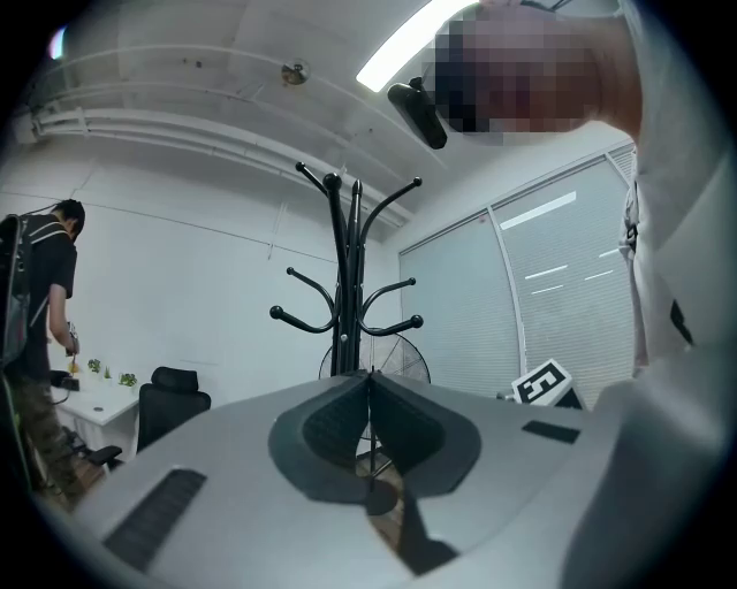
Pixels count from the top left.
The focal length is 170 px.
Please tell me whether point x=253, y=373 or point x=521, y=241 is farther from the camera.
point x=253, y=373
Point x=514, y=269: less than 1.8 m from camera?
Yes.
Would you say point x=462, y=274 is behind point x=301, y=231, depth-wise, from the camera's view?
No.
